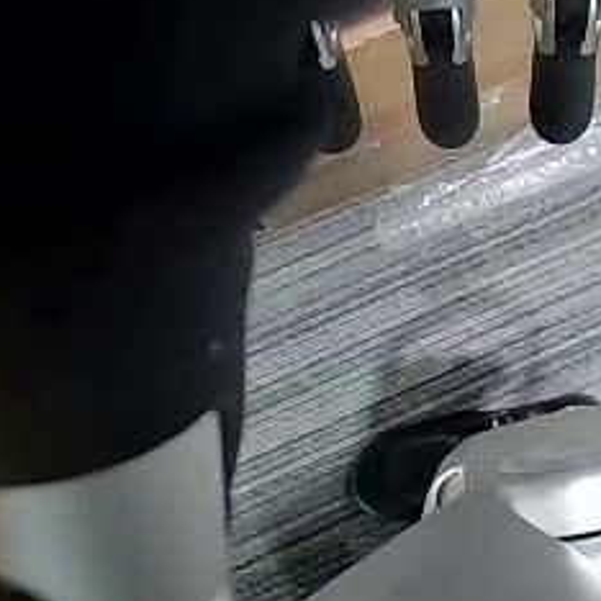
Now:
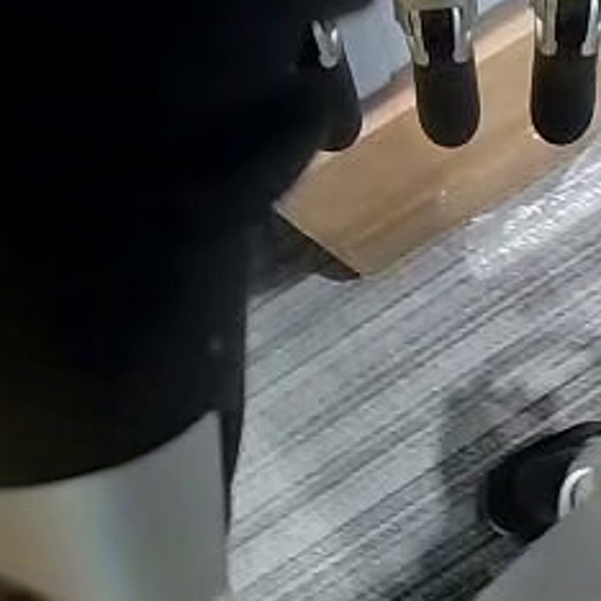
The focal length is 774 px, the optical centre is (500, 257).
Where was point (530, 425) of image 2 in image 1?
[413, 405]
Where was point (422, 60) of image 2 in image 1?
on the gripper
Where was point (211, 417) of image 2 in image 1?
on the gripper
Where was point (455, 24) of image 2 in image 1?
on the gripper
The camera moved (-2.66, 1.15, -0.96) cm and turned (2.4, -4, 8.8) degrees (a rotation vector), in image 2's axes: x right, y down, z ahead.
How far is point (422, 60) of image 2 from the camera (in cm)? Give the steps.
Same point in image 1: it moves with the camera, so can't triangulate
Depth by eye ~ 15.7 cm
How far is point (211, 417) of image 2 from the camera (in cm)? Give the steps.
Same point in image 1: it moves with the camera, so can't triangulate
Depth by eye ~ 7.6 cm
